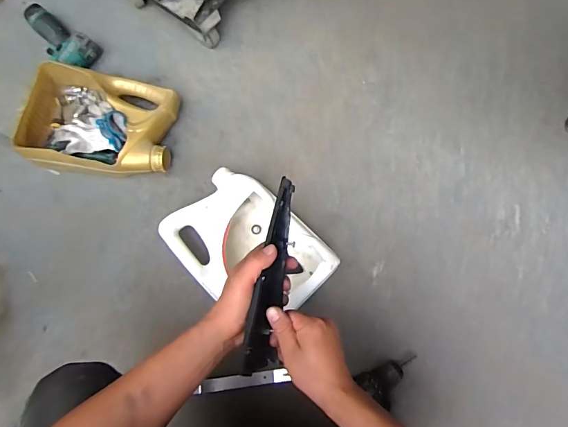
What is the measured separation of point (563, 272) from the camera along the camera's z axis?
804 mm

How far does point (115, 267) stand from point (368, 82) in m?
0.684

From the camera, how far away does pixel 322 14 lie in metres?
0.984

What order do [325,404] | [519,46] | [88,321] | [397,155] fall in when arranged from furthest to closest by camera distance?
[519,46]
[397,155]
[88,321]
[325,404]

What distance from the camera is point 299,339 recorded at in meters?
0.428

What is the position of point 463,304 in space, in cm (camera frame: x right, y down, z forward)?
(35.3, 17.9, 77.7)

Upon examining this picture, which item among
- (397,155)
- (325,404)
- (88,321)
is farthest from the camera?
(397,155)

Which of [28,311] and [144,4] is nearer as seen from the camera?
[28,311]

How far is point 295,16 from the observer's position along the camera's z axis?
3.181 feet

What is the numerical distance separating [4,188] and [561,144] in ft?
4.002

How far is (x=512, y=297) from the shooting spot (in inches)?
30.84

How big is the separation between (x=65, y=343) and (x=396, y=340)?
0.642 metres

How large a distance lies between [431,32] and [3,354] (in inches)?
45.47

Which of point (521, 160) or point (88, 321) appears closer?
point (88, 321)

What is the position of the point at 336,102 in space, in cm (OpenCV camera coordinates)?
(11.9, -24.8, 90.7)

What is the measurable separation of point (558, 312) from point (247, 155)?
0.704 meters

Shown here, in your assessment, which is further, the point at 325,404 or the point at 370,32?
the point at 370,32

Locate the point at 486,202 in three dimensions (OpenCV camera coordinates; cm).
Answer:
(42.9, -2.4, 84.4)

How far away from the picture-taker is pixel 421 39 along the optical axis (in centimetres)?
96.8

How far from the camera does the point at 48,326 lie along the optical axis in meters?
0.770

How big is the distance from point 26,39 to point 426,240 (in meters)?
1.125

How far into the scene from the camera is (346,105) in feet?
2.980

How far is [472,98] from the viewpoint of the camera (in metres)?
0.911
